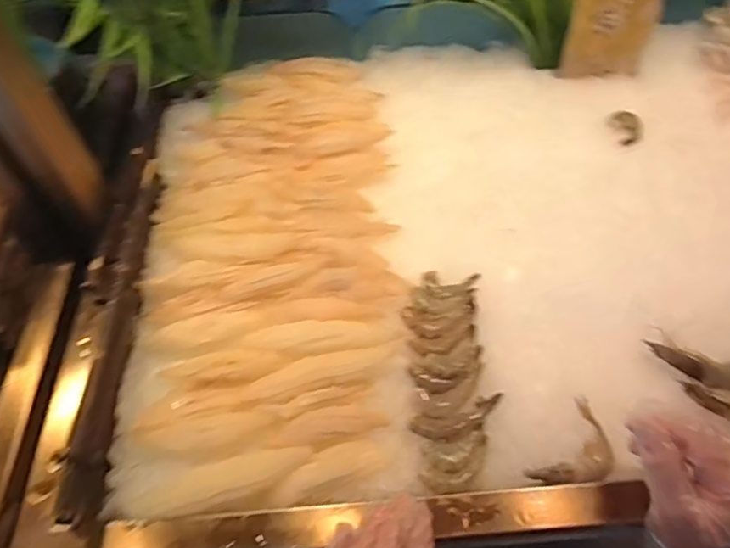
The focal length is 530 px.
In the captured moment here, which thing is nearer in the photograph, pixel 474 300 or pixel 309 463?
pixel 309 463

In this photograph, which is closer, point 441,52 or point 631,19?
point 631,19

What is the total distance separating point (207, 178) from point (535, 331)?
36.9 centimetres

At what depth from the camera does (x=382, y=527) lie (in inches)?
15.35

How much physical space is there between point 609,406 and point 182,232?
42.7 centimetres

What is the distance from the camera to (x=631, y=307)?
484 millimetres

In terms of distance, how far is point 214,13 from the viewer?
56.1 centimetres

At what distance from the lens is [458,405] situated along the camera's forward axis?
45.3 centimetres

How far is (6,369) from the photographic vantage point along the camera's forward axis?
0.490 m

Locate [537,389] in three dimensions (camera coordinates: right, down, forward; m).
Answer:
(0.148, 0.099, 0.457)

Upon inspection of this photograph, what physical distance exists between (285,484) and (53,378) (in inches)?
9.23

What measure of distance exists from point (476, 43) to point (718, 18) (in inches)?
11.54

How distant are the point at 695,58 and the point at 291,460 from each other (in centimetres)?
65.0

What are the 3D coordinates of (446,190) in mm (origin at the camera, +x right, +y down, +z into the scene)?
(87, -89, 560)

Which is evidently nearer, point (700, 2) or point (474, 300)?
point (474, 300)

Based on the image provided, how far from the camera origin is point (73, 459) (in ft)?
1.358

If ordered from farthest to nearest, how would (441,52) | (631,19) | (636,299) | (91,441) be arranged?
1. (441,52)
2. (631,19)
3. (636,299)
4. (91,441)

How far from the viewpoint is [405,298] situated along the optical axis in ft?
1.618

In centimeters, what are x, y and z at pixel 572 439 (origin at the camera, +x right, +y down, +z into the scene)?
(16.8, 13.3, 43.2)

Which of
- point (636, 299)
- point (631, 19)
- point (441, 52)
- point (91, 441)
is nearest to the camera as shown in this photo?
point (91, 441)

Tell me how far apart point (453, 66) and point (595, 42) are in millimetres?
168

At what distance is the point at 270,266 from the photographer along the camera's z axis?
0.505 m

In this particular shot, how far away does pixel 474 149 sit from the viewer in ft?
1.920
